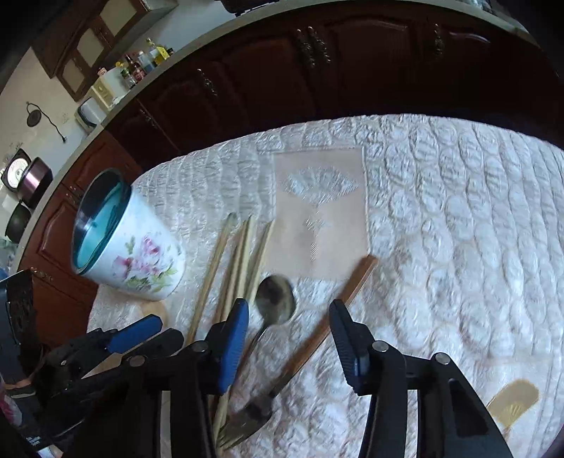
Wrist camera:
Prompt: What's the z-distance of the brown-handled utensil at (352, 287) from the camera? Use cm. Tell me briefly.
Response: Roughly 16.8 cm.

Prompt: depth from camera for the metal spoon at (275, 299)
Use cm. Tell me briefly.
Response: Maybe 17.0 cm.

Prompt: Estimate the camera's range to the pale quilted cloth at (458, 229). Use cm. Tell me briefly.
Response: Approximately 14.7 cm.

